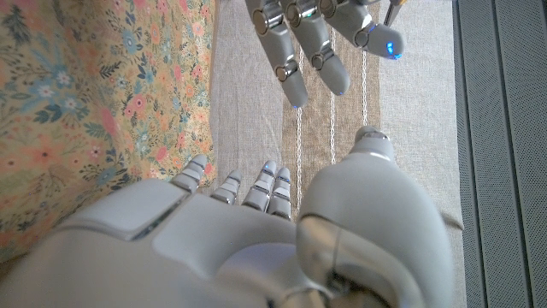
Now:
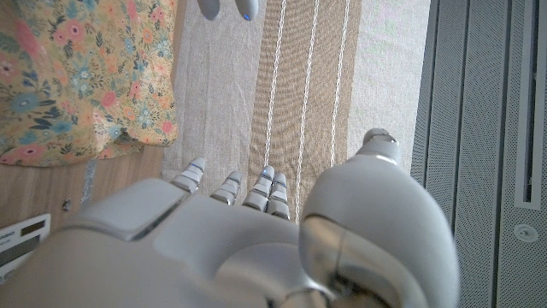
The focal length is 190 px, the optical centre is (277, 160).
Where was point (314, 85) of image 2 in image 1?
[339, 107]
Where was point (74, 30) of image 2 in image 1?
[139, 102]
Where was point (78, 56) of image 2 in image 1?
[140, 123]
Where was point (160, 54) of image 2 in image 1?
[199, 104]
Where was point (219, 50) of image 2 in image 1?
[245, 88]
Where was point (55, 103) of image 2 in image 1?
[126, 170]
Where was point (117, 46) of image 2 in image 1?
[168, 106]
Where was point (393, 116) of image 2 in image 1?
[430, 127]
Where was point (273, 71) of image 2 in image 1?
hidden
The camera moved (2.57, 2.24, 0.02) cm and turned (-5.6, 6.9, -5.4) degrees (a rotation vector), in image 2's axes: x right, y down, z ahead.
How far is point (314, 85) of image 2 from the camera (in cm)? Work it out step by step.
Match in image 1: (339, 107)
Lens distortion: small
Without the rotation = (339, 107) rotated by (5.6, -6.9, 5.4) degrees = (322, 94)
Shift in y = 94 − 85 = 9 px, too small to triangulate
Estimated depth ≈ 62.1 cm
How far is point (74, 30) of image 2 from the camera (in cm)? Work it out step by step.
Match in image 1: (139, 102)
Lens distortion: small, but non-square pixels can throw off triangulation
Estimated depth ≈ 18.3 cm
